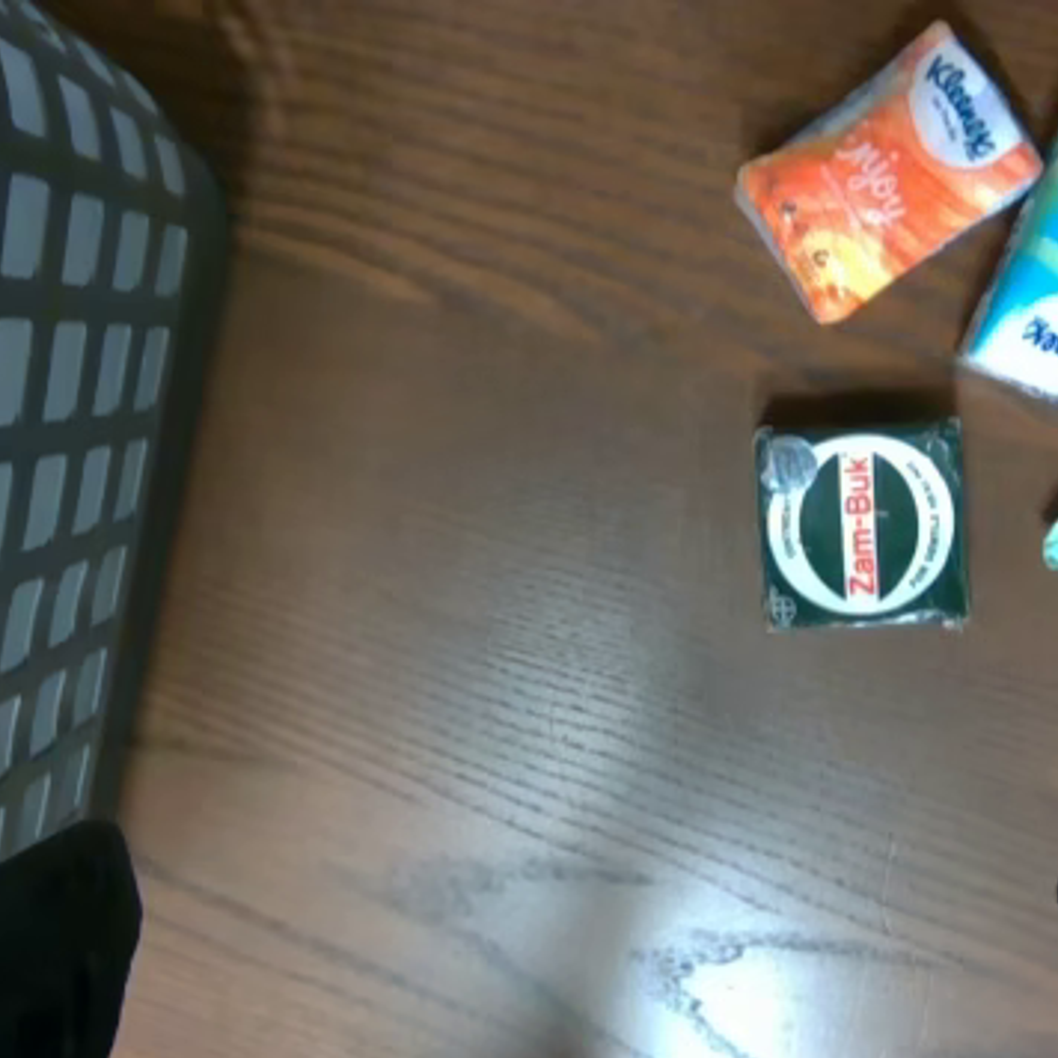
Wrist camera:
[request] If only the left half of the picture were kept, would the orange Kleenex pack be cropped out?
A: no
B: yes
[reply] B
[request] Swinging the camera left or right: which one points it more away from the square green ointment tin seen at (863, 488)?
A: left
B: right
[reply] A
